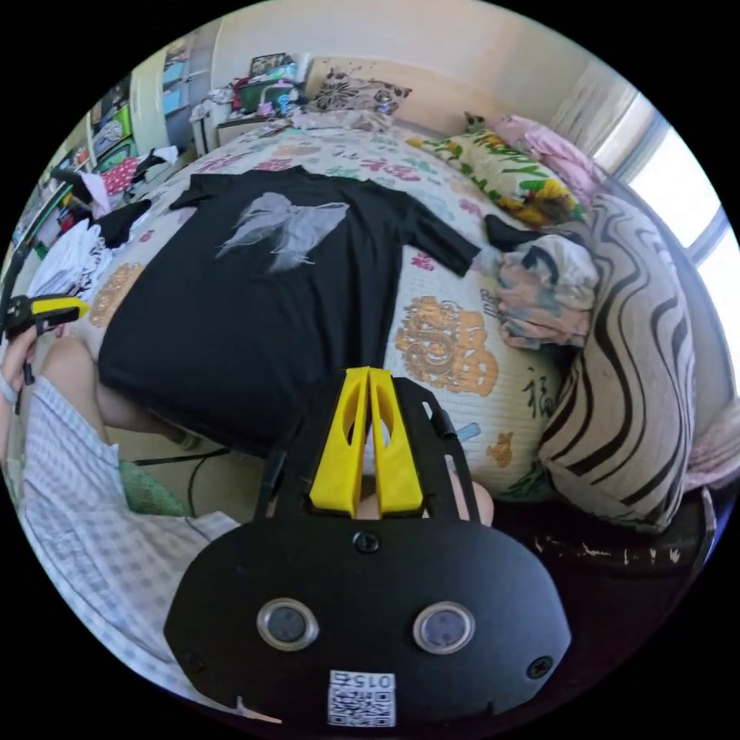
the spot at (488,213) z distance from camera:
57.6 cm
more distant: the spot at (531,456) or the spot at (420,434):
The spot at (531,456)
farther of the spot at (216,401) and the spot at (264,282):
The spot at (264,282)
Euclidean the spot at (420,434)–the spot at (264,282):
33.5 cm
